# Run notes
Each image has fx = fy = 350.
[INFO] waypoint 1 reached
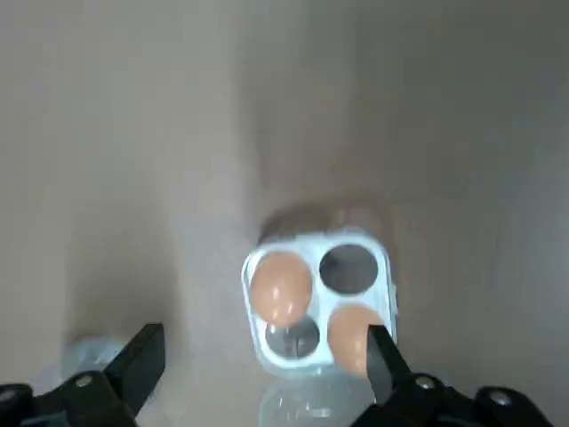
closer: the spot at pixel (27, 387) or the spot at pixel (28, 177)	spot at pixel (27, 387)
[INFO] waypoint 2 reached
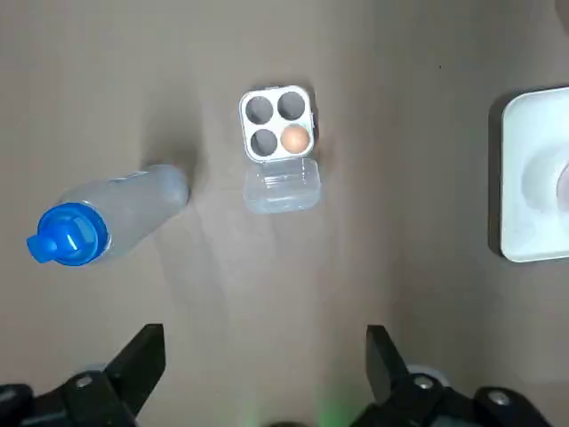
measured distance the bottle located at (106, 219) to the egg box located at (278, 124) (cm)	27.1
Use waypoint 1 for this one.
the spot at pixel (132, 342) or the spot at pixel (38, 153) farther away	spot at pixel (38, 153)
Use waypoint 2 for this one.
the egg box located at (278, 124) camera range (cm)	50.4
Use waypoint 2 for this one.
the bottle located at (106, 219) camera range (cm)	34.1
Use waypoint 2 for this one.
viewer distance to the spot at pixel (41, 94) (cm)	53.1
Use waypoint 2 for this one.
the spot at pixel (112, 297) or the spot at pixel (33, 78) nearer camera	spot at pixel (33, 78)
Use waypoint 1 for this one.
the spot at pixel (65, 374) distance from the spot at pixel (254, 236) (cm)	17.7
